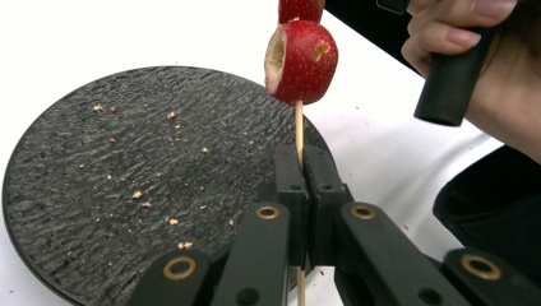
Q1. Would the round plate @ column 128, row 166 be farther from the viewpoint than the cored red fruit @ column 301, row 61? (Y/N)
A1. Y

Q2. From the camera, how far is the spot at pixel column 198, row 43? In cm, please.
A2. roughly 32.7 cm

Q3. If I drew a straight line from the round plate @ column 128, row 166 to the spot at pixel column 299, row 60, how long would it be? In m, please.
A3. roughly 0.151 m

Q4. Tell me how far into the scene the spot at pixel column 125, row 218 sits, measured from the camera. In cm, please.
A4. roughly 16.0 cm

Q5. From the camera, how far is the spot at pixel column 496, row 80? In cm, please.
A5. roughly 14.4 cm

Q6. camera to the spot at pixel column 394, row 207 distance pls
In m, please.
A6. roughly 0.239 m

